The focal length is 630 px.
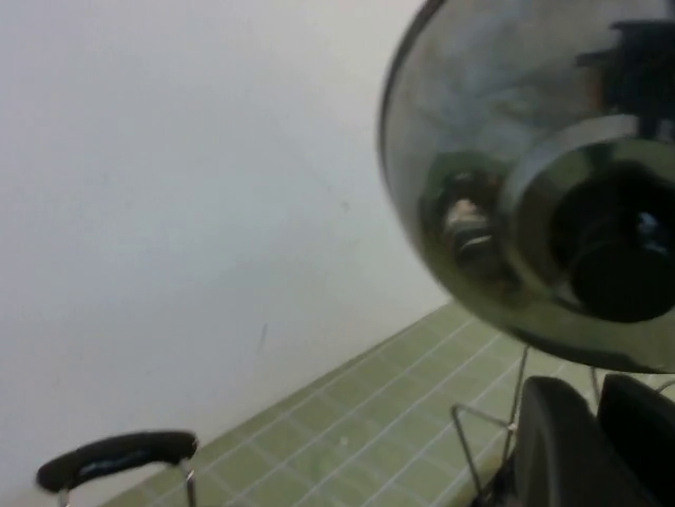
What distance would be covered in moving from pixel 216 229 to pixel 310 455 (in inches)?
8.75

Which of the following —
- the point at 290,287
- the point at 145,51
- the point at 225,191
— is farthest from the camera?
the point at 290,287

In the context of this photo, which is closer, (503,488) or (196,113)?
(196,113)

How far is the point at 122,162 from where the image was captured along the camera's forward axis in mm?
420

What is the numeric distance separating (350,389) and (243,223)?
0.764 ft

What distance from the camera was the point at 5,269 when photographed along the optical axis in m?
0.386

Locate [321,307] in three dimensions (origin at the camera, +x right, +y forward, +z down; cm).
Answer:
(-1.8, 64.7, 5.3)

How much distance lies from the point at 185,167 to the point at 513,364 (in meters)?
0.436

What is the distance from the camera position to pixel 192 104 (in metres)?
0.447

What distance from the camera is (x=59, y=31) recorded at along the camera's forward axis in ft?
1.189

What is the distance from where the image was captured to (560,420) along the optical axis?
94 millimetres

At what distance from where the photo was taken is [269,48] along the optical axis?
483 millimetres

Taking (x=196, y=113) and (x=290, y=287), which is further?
(x=290, y=287)

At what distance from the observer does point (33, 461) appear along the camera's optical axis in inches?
17.80

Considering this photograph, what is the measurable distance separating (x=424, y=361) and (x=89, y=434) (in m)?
0.364

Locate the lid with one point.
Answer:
[496, 158]

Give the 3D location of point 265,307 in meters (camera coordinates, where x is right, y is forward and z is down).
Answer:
(-0.068, 0.581, 0.048)

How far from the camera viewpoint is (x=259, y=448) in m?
0.575
